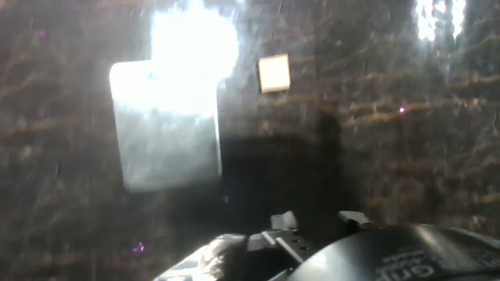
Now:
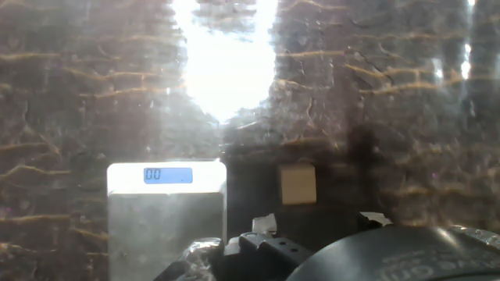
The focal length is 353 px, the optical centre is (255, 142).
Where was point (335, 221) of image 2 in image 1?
[309, 107]
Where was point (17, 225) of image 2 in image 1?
[35, 128]
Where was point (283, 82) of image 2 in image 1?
out of view
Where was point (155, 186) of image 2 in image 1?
[152, 84]
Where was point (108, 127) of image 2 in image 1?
[104, 36]
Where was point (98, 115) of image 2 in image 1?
[94, 26]
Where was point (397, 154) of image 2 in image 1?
[358, 44]
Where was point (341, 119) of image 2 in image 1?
[308, 17]
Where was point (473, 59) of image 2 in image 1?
out of view
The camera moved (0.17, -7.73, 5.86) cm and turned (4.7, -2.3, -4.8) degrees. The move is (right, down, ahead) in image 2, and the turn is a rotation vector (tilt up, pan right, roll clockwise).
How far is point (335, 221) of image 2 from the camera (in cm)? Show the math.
Same point in image 1: (309, 107)
Lens distortion: small
Without the rotation = (309, 107) rotated by (-4.7, 2.3, 4.8) degrees = (325, 141)
Disparity in y = 141 − 221 = -80 px
Pixels from centre = 141 − 142 = -1 px
Depth = (focal length × move down − pixels from centre × move ahead) / disparity = (353 × (-7.73) − (-1) × 5.86) / (-80) = (-2728.69 − (-5.86)) / (-80) = -2722.83 / (-80) = 34.0 cm
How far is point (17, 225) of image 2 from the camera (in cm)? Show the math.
Same point in image 1: (35, 128)
Lens distortion: small
Without the rotation = (35, 128) rotated by (-4.7, 2.3, 4.8) degrees = (55, 140)
Disparity in y = 140 − 225 = -85 px
Pixels from centre = 140 − 142 = -2 px
Depth = (focal length × move down − pixels from centre × move ahead) / disparity = (353 × (-7.73) − (-2) × 5.86) / (-85) = (-2728.69 − (-11.72)) / (-85) = -2716.97 / (-85) = 32.0 cm
